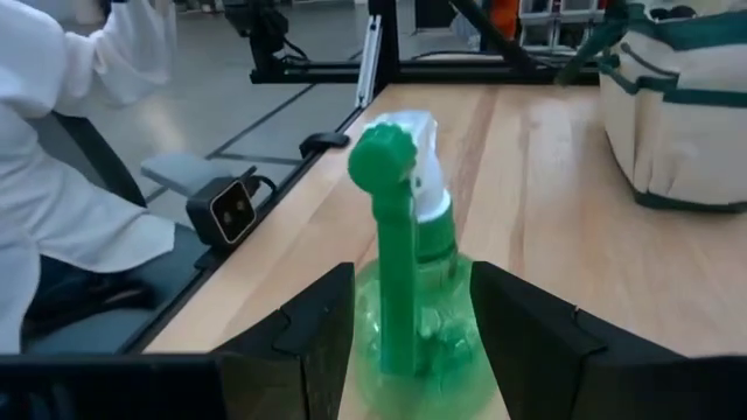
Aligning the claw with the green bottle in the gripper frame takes 0.000 m left and 0.009 m down.
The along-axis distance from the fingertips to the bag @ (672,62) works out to 0.177 m.
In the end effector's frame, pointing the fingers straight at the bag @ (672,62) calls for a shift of 0.191 m right and 0.062 m up.
